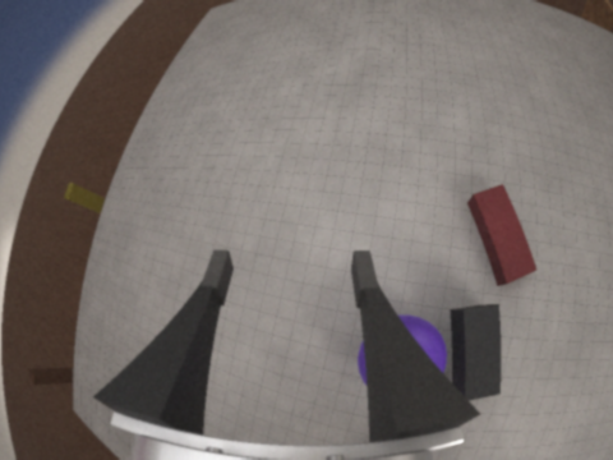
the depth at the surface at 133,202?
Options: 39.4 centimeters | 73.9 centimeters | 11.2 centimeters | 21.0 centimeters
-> 39.4 centimeters
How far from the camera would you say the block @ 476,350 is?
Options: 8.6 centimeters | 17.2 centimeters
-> 17.2 centimeters
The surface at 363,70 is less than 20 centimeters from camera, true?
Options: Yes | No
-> No
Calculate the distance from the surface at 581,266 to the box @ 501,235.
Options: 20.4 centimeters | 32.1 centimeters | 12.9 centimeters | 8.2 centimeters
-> 12.9 centimeters
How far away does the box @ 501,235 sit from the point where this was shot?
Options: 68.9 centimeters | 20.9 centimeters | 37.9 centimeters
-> 20.9 centimeters
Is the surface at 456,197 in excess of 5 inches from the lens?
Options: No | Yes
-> Yes
